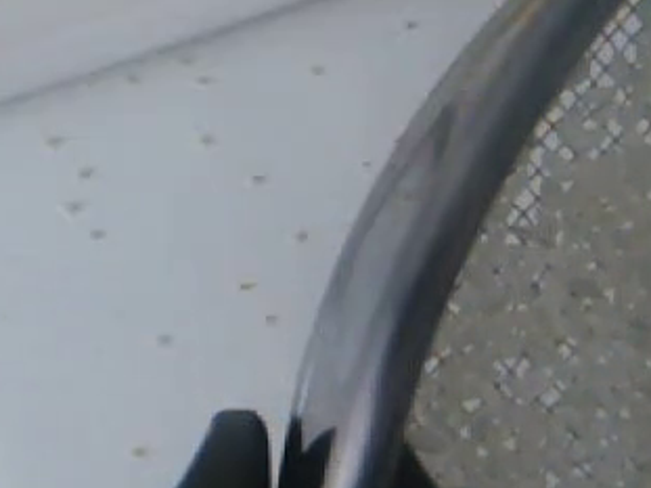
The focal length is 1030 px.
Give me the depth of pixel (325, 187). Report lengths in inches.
~7.3 in
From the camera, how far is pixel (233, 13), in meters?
~0.176 m
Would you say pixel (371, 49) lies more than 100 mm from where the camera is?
Yes
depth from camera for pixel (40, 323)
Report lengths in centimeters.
~17.8 cm
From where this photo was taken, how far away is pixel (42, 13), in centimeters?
~17.0 cm
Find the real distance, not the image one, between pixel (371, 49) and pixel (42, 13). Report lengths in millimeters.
~58 mm
